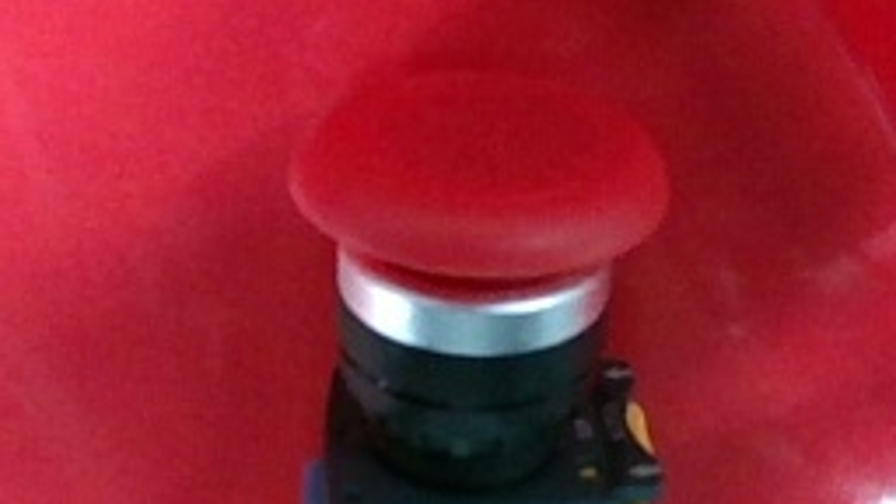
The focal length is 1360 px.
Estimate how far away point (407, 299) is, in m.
0.13
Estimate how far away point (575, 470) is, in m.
0.14
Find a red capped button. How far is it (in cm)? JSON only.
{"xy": [470, 190], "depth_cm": 13.1}
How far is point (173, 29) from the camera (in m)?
0.15
